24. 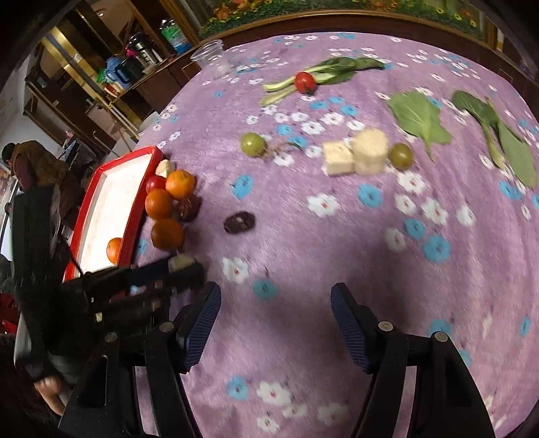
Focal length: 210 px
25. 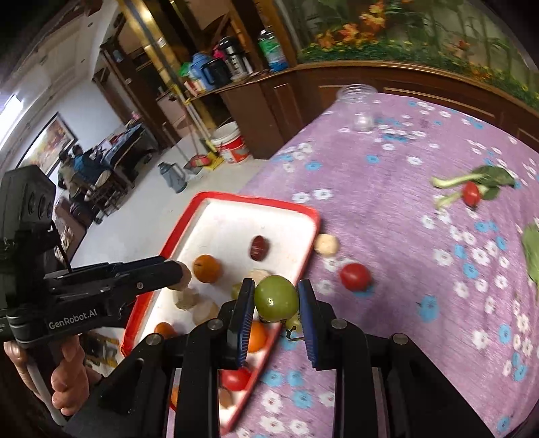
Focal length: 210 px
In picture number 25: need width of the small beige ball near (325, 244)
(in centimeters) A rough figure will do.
3 cm.
